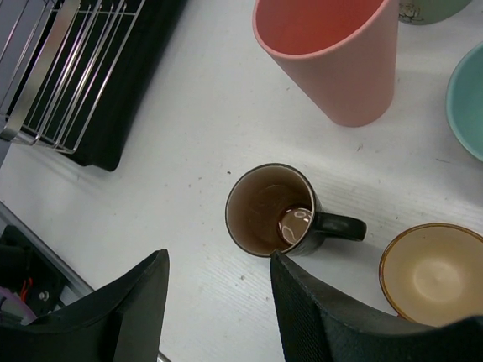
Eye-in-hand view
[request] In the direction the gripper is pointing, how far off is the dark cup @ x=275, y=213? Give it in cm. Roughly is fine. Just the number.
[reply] 10
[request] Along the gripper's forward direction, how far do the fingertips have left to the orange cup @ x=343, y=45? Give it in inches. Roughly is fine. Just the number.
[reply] 4
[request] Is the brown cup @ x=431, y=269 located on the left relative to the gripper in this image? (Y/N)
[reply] N
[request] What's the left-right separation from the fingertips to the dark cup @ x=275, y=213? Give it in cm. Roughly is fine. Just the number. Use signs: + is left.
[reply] -5
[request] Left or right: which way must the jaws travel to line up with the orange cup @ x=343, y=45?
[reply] right
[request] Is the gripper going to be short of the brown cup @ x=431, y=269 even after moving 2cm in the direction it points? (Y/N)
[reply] Y
